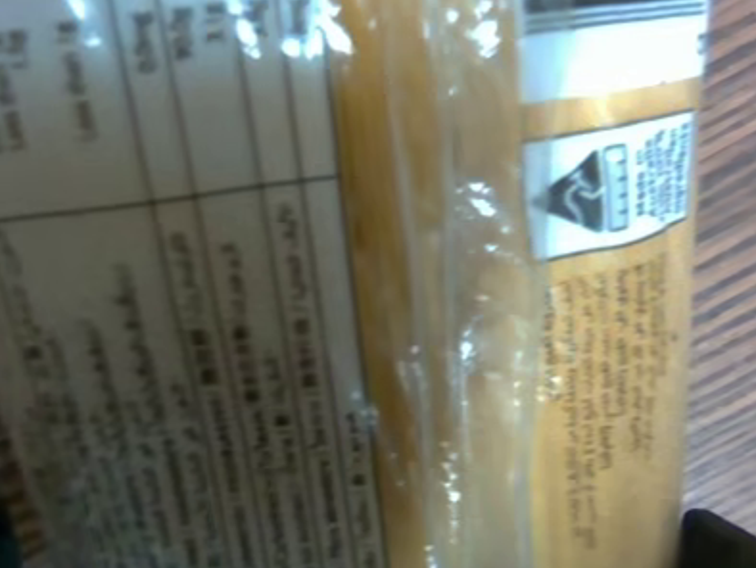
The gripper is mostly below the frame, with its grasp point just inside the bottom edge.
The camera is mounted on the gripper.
Query: In the gripper's camera frame: up or down to point at the barcode?
Result: Up.
Query: Compared with the jaws, is the barcode on the left or the right?
Result: Right.
Query: Looking at this photo, what's the depth of the barcode in cm? A rough figure will do.
Result: About 6 centimetres.
